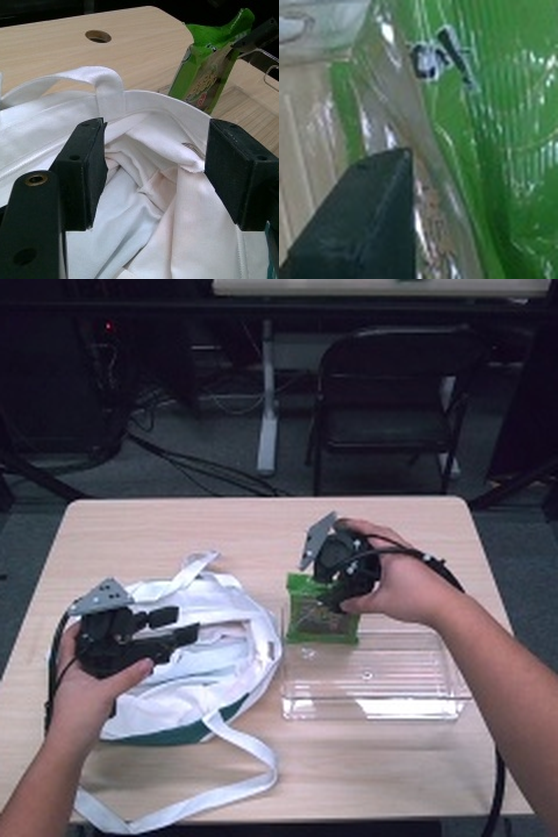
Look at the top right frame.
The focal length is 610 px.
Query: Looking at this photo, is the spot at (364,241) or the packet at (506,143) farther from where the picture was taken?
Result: the packet at (506,143)
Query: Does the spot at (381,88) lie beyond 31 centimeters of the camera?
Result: nope
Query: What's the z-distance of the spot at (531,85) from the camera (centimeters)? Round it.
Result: around 10 centimeters
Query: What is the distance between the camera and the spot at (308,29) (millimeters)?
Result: around 221 millimeters
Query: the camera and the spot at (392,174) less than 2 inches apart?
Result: nope
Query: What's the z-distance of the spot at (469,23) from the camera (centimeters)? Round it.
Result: around 11 centimeters
